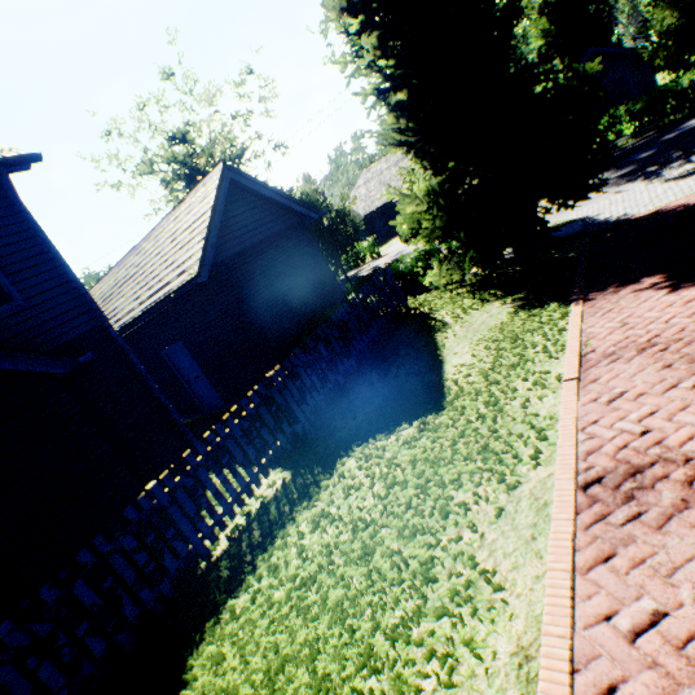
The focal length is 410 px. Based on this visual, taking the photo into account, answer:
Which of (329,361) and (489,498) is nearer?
(489,498)

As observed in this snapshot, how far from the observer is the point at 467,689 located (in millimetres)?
2884

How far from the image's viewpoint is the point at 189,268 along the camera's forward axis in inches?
387

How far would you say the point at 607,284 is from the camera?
322 inches

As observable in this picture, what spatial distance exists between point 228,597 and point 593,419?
4565 mm

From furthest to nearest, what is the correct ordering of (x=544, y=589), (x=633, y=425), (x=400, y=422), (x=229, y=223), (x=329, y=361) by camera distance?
(x=229, y=223) > (x=329, y=361) > (x=400, y=422) > (x=633, y=425) > (x=544, y=589)

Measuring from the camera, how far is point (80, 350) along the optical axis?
25.4 ft

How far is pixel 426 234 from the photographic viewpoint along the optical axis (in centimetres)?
1204

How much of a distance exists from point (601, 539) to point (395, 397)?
4.58 meters

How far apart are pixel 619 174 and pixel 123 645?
21.8 meters

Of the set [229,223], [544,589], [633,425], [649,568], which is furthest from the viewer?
[229,223]

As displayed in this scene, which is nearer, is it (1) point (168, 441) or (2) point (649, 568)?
(2) point (649, 568)

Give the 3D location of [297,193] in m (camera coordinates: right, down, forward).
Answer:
(-2.44, -7.30, 19.15)

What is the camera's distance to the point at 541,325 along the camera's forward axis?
788 centimetres

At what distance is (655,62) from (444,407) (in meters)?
23.6

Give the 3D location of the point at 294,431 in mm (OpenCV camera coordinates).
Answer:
(-971, 1481, 7402)

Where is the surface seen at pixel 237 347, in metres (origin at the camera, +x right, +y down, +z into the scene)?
(-2.86, -0.02, 10.51)

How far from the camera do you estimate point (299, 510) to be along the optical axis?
576 cm

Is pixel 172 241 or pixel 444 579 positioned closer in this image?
pixel 444 579

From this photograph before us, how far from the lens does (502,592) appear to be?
3.42 m

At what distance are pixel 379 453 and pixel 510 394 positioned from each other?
2.07m

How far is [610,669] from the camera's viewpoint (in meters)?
2.66

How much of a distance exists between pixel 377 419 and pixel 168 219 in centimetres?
975
